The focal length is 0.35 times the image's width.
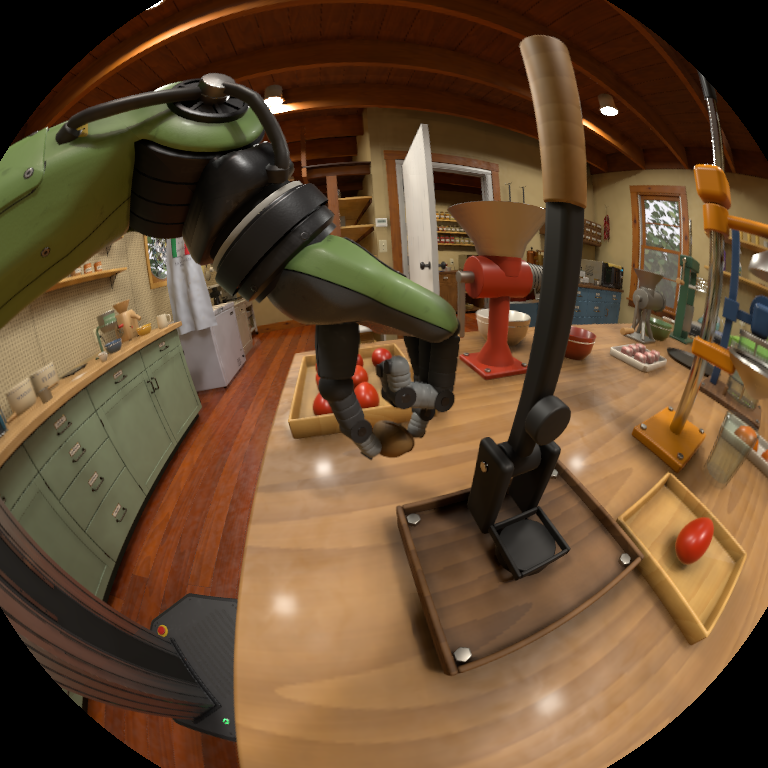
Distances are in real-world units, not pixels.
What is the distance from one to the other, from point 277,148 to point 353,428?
15.8 centimetres

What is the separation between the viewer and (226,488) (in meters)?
1.305

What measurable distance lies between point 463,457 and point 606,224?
12.707 ft

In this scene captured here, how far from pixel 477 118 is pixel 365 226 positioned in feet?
5.078

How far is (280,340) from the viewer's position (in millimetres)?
4056

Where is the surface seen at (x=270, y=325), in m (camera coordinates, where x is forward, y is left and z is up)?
(4.682, 2.153, 1.110)

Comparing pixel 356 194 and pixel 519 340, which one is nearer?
pixel 519 340

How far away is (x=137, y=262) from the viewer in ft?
5.367

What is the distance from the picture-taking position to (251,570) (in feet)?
0.552

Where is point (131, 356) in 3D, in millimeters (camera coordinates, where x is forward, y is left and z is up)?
(1129, 1567, 171)

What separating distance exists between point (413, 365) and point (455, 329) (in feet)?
0.192

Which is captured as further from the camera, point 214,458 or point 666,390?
point 214,458

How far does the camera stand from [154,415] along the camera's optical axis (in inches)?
52.26

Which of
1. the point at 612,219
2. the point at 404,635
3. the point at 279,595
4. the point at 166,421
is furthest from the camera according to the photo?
the point at 612,219

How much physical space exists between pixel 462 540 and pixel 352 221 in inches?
155.13

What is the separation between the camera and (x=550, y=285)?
105 mm

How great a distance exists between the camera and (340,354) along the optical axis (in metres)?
0.153

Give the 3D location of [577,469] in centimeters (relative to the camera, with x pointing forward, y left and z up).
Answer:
(23.8, -22.0, -9.7)

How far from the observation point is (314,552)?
7.49 inches

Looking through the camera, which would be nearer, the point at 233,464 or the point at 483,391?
the point at 483,391

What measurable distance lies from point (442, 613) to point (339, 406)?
0.154m

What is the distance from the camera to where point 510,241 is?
1.174 ft

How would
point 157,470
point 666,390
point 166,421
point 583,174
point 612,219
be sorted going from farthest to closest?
point 612,219 > point 166,421 > point 157,470 > point 666,390 > point 583,174
